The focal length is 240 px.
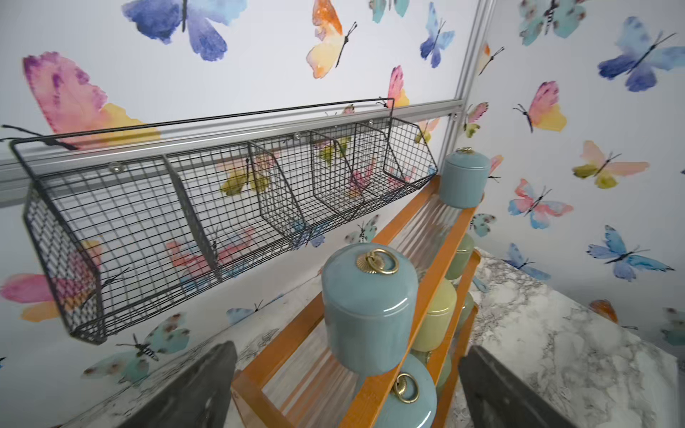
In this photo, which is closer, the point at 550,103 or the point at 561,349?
the point at 561,349

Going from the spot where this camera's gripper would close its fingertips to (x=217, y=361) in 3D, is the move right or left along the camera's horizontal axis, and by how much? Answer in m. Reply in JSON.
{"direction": "left", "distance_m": 0.044}

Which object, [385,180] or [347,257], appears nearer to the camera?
[347,257]

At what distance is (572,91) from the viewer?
582 millimetres

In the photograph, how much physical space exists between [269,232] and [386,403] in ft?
1.182

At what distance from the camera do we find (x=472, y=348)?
8.9 cm

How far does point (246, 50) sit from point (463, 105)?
0.683 metres

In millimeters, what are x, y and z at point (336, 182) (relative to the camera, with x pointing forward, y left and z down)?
(550, 20, -75)

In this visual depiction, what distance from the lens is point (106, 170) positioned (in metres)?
0.282

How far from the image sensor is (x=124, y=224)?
32.3 centimetres

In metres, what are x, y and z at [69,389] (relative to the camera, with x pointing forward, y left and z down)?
(0.368, 0.425, 0.246)

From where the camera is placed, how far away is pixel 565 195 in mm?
661

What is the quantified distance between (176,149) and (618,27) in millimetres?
863

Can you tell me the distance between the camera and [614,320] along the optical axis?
0.663 metres

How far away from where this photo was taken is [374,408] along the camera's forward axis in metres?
0.184

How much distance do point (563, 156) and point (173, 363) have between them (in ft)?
3.343

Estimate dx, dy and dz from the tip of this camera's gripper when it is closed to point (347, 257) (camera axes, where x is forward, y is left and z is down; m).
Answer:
(0.101, -0.001, -0.020)

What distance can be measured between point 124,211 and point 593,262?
1.040 m

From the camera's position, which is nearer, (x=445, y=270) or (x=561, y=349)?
(x=445, y=270)

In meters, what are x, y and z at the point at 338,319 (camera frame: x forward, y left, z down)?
(0.176, 0.006, 0.070)

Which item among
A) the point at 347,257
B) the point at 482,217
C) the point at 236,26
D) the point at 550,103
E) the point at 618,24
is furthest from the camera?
the point at 482,217

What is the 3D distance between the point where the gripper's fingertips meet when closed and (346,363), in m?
0.117

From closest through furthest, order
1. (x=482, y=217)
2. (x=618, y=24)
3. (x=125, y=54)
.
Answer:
(x=125, y=54) → (x=618, y=24) → (x=482, y=217)

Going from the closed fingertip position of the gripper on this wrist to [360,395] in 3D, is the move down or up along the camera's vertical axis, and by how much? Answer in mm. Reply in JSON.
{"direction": "down", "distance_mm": 82}

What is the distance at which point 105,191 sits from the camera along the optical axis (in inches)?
11.51

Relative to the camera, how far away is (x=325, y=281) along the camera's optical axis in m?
0.187

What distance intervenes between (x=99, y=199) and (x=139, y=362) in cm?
30.4
